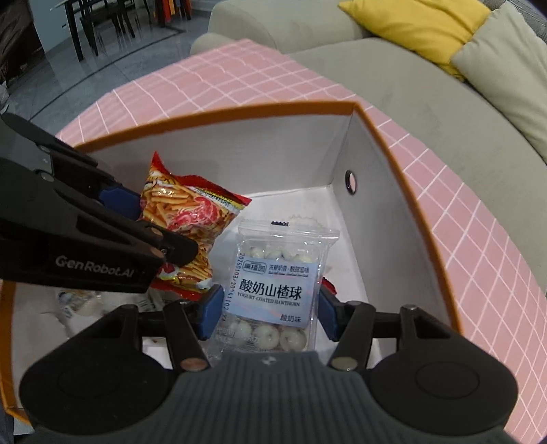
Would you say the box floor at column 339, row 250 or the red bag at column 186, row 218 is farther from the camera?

The box floor

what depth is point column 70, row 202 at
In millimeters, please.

Approximately 76 millimeters

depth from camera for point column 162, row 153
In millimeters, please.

Approximately 186 millimeters

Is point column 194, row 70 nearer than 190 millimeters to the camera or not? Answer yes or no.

No

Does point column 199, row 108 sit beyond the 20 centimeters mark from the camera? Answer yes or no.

Yes

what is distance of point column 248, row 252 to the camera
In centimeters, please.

Approximately 15.3 centimeters

